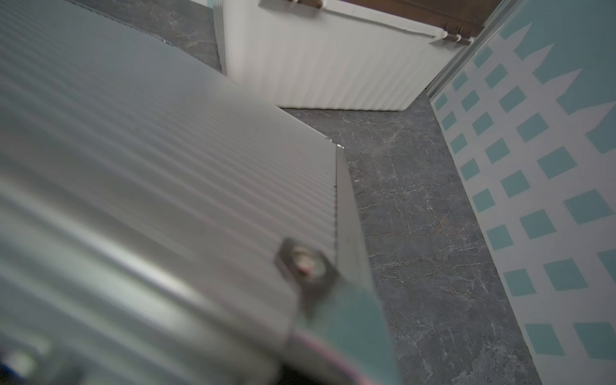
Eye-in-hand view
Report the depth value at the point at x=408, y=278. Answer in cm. It's roughly 23.8 cm from the lens.
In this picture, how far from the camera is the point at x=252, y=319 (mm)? That's 67 mm.
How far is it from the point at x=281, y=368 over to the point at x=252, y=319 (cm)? Just about 1.6 cm.
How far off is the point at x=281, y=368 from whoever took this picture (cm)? Its depth is about 6.4 cm.
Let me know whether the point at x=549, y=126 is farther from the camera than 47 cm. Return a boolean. false
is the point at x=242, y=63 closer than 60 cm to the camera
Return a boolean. true
